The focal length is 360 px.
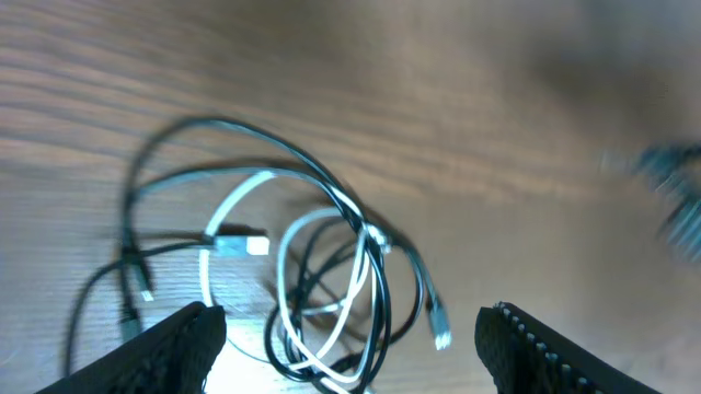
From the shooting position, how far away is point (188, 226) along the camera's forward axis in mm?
229

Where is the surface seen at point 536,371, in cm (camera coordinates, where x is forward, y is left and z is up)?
(7.3, -3.8, -3.6)

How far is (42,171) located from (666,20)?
593 mm

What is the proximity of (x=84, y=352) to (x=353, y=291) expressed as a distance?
17.4 cm

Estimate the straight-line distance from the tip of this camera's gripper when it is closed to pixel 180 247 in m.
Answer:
0.173

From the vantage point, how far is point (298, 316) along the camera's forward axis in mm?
259

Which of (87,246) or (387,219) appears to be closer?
(87,246)

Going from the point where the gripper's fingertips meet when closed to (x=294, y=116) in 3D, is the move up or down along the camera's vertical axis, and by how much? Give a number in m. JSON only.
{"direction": "up", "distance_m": 0.091}

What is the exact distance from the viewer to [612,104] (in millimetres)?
371

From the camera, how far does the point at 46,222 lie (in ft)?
0.662

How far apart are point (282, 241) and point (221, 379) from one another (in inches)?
4.03

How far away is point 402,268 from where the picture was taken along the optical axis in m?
0.289

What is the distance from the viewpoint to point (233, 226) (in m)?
0.239

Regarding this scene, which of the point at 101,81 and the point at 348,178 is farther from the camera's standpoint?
the point at 348,178

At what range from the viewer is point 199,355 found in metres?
0.089

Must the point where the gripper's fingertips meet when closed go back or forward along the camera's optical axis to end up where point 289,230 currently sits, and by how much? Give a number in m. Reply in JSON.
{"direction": "forward", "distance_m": 0.159}

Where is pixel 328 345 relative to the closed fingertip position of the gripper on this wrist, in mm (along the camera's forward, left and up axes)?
(172, 18, -78)

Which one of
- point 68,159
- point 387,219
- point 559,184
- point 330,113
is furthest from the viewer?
point 559,184

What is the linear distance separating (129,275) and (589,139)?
0.420m

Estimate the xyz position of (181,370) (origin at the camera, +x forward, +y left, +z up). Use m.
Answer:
(0.080, 0.039, -0.039)

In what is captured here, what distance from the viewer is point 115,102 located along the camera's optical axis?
0.691 feet

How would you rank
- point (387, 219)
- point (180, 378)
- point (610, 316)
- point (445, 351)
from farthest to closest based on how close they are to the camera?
point (610, 316)
point (445, 351)
point (387, 219)
point (180, 378)

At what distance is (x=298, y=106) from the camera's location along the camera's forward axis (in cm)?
25.1

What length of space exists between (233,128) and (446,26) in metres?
0.191

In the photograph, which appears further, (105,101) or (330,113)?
(330,113)

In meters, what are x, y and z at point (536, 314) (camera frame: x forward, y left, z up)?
(0.348, -0.180, -0.115)

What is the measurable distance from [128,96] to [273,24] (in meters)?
0.103
